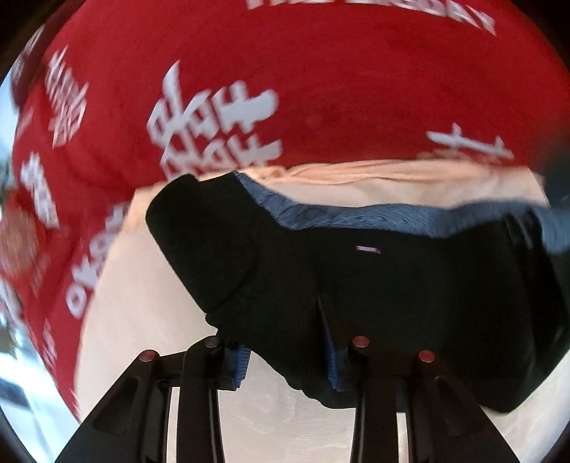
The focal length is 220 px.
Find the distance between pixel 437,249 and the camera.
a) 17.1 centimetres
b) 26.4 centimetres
a)
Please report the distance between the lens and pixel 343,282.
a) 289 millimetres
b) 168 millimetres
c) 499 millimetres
b)
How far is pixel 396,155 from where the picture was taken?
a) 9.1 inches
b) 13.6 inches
a)
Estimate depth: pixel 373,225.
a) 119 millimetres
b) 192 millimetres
b)
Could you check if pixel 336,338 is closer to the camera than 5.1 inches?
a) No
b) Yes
b)
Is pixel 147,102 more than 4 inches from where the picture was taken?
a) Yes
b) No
a)
